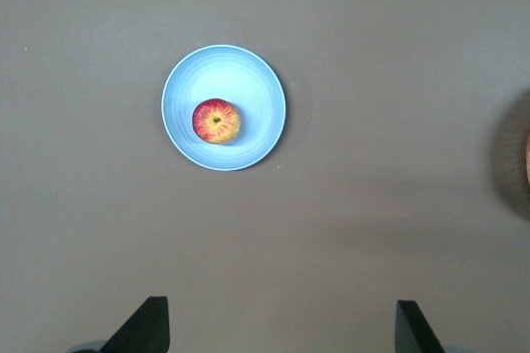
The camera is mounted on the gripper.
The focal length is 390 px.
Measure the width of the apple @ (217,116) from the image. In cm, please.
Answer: 7.1
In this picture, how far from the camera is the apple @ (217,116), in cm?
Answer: 57.8
